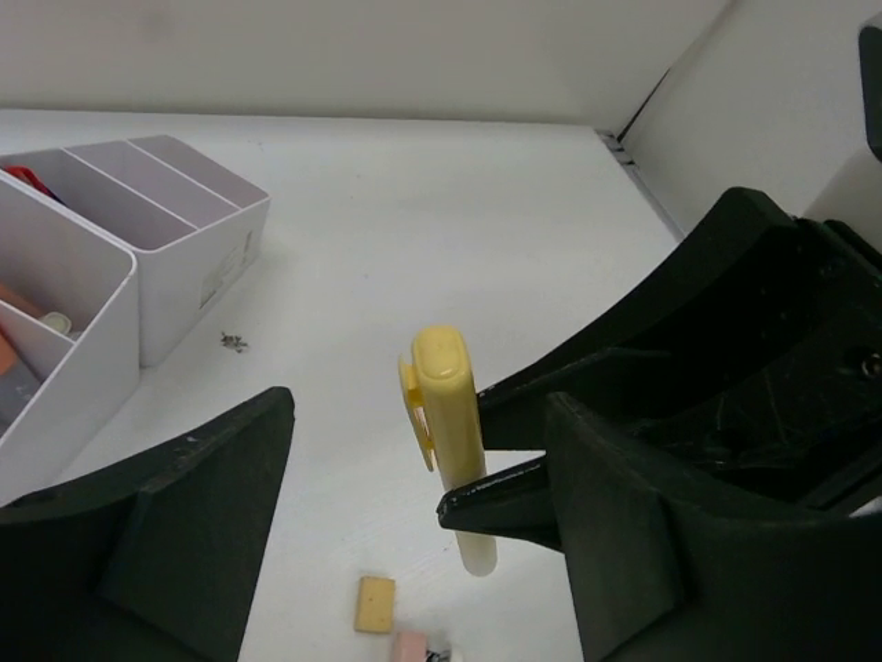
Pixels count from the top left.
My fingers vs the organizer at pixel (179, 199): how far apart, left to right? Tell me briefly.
It comes to 172 millimeters left.
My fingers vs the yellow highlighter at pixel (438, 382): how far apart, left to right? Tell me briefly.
It comes to 6 millimeters right.
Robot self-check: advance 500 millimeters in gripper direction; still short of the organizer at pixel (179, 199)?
no
